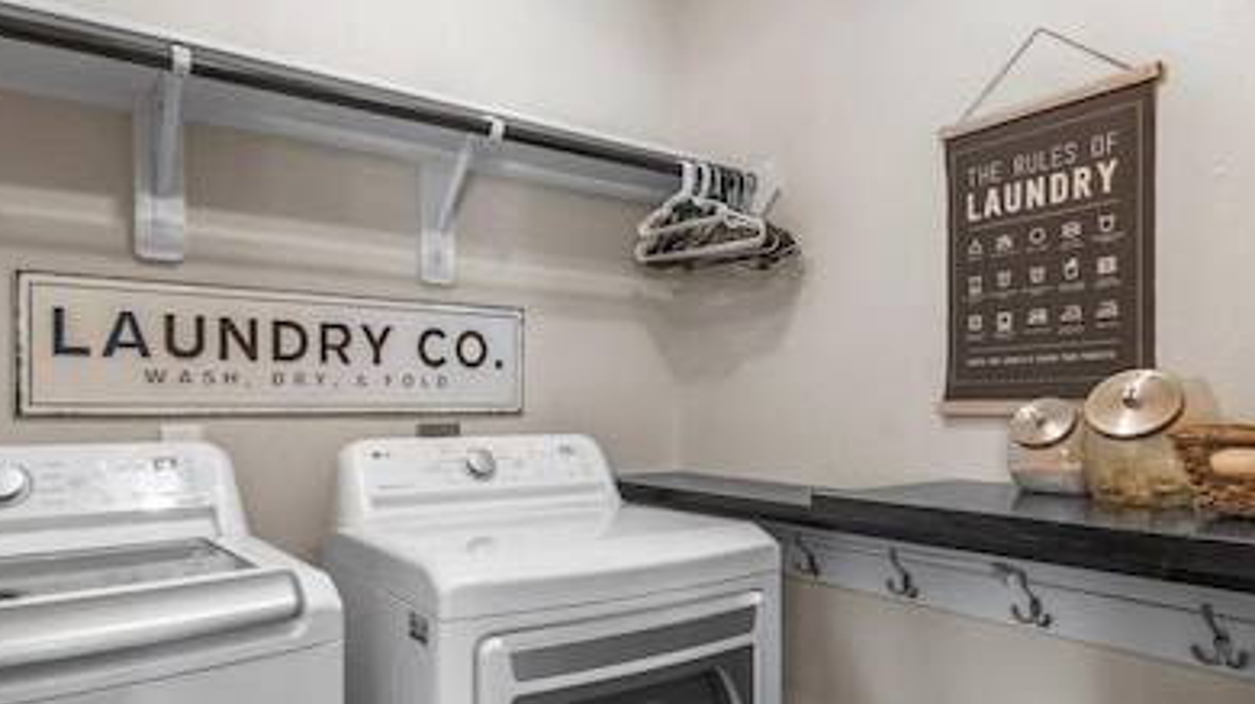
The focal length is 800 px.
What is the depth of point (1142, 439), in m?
1.26
